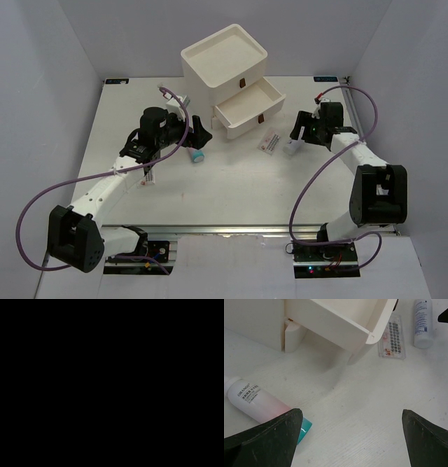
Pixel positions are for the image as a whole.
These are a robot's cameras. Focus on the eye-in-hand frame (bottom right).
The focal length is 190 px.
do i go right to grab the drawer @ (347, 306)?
no
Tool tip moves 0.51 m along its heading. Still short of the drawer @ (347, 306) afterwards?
no
